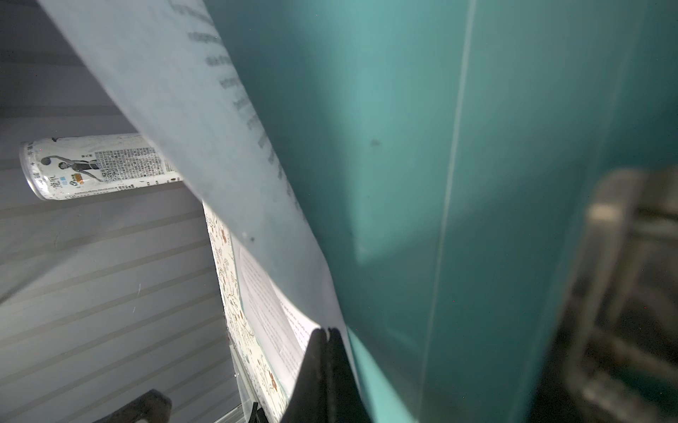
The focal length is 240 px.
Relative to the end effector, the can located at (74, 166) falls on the left.
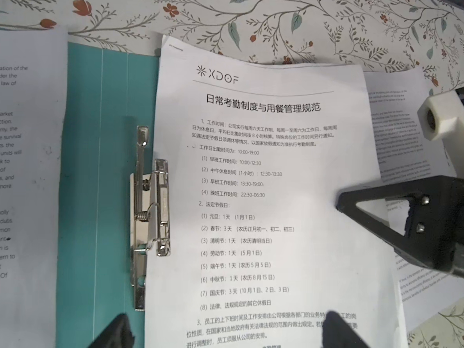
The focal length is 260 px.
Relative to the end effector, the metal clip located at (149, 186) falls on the left.
